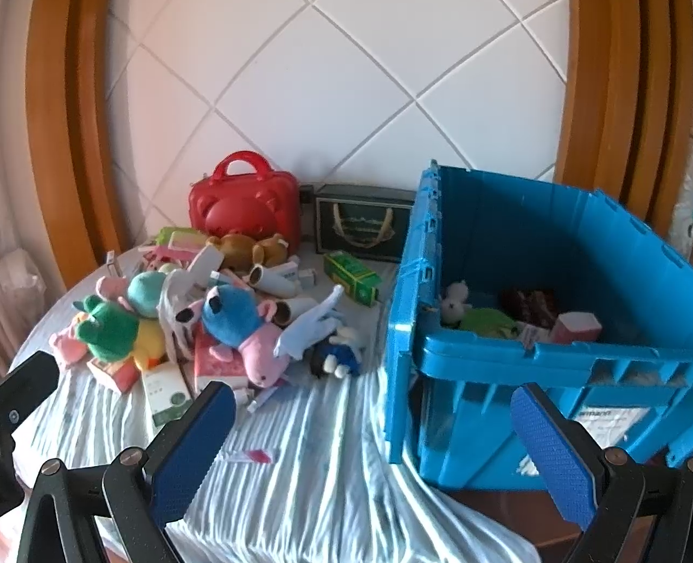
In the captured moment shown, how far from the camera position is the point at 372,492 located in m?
0.361

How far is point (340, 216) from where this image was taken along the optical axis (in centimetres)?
86.0

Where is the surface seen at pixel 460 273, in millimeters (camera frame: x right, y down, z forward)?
(260, -19, 739)

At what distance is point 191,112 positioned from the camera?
0.867m

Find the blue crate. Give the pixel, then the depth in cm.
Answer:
[586, 351], 18.1 cm

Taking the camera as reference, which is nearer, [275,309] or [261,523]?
[261,523]

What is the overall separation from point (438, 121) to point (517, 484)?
0.866m

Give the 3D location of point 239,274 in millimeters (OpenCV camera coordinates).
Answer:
(-241, -16, 727)

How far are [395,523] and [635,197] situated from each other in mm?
1040

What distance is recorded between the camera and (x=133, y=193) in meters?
1.016

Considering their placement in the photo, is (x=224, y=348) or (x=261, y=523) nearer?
(x=261, y=523)

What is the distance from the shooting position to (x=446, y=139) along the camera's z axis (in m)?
0.852

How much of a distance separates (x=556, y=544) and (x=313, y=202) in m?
0.888

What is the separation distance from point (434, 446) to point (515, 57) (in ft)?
3.166

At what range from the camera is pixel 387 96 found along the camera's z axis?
31.99 inches

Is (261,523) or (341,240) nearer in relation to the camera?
(261,523)

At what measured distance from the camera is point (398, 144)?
2.877 ft

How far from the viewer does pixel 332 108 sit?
0.844 meters
